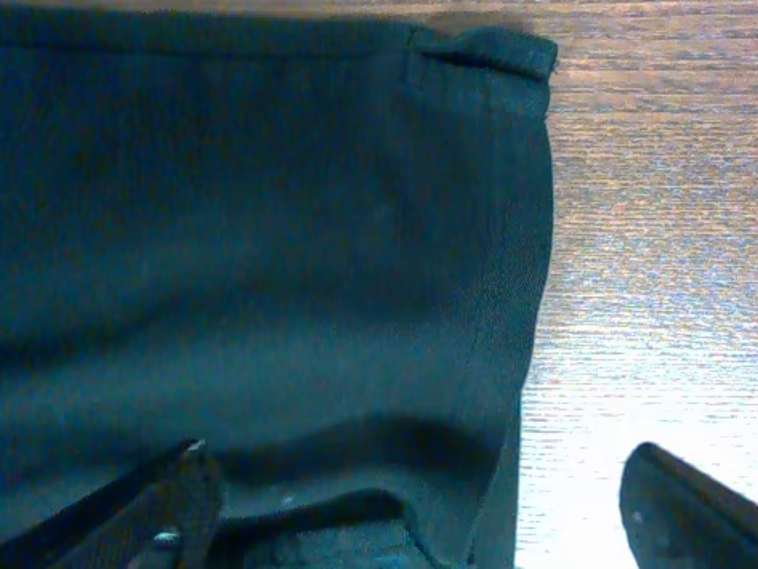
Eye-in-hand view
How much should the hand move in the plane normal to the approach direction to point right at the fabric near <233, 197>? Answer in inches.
Left by 2.3 in / up by 1.0 in.
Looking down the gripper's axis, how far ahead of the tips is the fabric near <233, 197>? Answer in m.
0.088 m.
